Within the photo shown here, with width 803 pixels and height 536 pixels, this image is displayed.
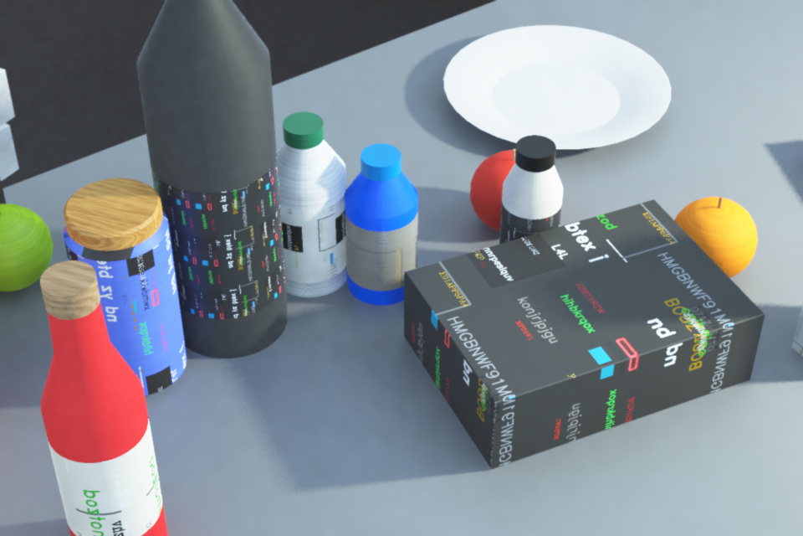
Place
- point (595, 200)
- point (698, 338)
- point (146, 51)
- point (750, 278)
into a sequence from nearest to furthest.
point (146, 51), point (698, 338), point (750, 278), point (595, 200)

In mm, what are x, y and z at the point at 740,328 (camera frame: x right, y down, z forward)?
(239, 43, 982)

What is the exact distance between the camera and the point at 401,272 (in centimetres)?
107.3

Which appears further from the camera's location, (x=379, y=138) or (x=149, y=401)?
(x=379, y=138)

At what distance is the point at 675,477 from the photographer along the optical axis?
954 millimetres

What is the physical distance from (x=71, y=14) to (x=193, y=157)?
6.631 ft

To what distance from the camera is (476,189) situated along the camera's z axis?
1132mm

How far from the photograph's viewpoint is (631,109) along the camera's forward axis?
4.209 feet

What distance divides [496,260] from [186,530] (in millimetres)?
298

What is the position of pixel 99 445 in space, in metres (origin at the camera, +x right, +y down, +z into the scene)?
(-0.174, 0.102, 0.802)

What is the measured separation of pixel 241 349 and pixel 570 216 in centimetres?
31.3

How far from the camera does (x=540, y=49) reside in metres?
1.360

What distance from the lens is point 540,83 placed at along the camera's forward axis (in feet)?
4.346

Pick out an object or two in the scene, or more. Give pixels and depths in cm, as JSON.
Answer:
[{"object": "box", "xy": [578, 330], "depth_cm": 97.0}]

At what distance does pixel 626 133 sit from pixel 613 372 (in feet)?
1.148

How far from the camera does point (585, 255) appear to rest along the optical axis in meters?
1.033

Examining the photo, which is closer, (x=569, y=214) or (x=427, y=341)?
(x=427, y=341)

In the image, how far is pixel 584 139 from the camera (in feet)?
4.067
